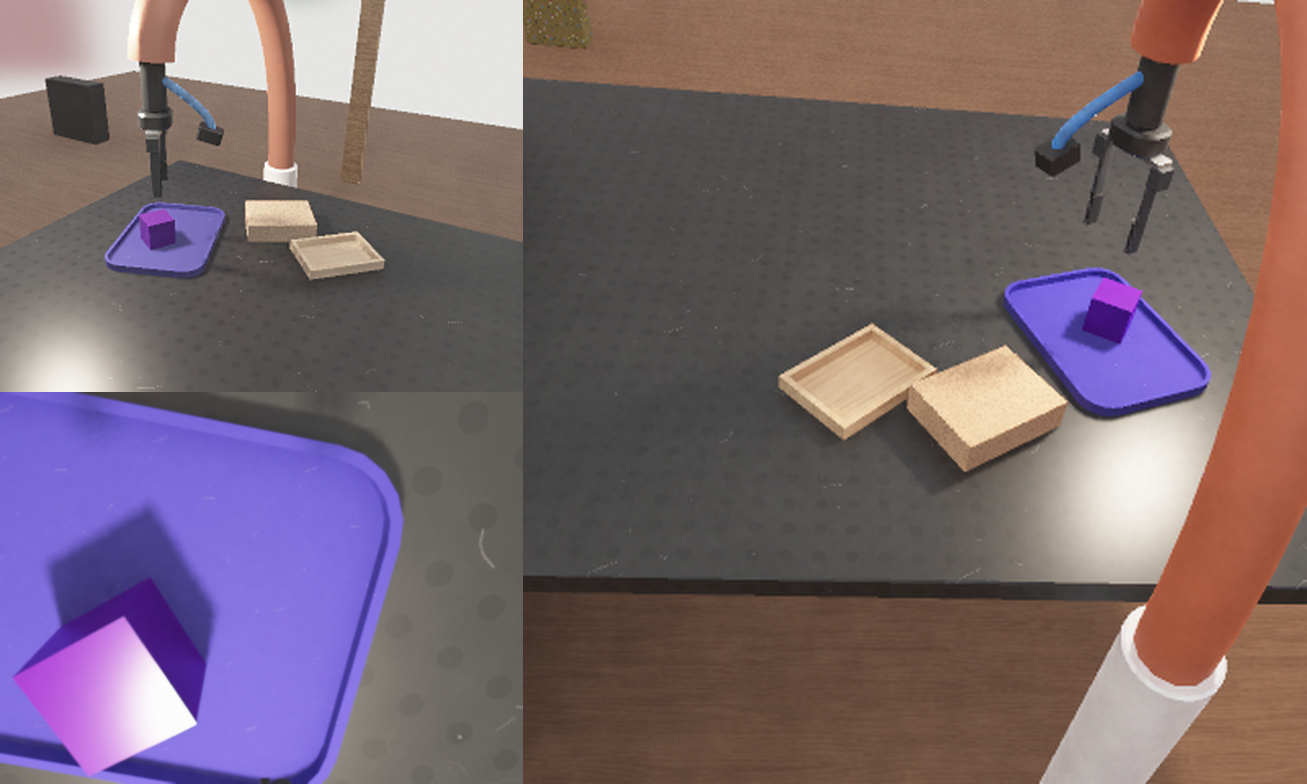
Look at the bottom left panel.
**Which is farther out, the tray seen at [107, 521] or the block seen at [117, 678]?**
The tray.

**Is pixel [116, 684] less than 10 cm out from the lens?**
No.

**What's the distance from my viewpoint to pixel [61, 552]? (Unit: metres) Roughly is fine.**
Around 0.22 m.

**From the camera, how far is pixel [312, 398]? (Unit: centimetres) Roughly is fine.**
Around 21 cm.

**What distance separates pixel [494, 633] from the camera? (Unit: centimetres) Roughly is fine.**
Around 24 cm.

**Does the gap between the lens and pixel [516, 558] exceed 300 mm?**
No.

